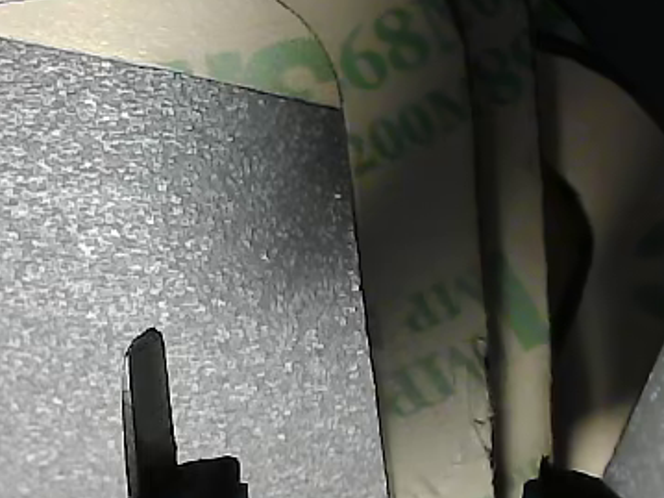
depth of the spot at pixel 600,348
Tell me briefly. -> The spot at pixel 600,348 is at a depth of 0.130m.
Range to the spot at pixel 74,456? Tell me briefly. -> The camera depth at the spot at pixel 74,456 is 0.156m.
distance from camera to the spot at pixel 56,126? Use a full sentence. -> The spot at pixel 56,126 appears at a camera distance of 0.134m.
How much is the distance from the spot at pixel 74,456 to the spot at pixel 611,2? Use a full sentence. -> Between the spot at pixel 74,456 and the spot at pixel 611,2, the distance is 0.085m.
